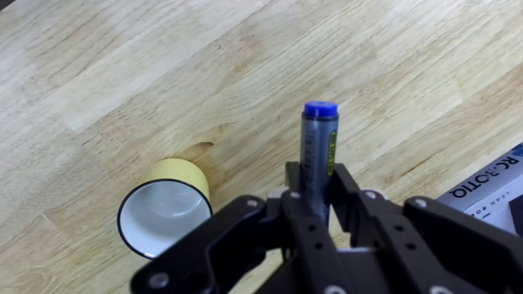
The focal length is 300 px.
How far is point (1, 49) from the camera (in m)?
0.316
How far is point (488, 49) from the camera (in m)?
0.415
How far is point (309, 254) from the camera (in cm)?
8.5
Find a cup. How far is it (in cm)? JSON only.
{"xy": [184, 173], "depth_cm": 33.0}
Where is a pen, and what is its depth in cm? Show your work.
Position in the image: (319, 138)
Edge pixels: (300, 162), (334, 164)
Size in the image = sqrt((334 - 300)**2 + (164 - 162)**2) = 34 px
Physical size ~ 1.8 cm
Depth = focal length * physical size / size in the image = 300 * 1.8 / 34 = 15.9 cm
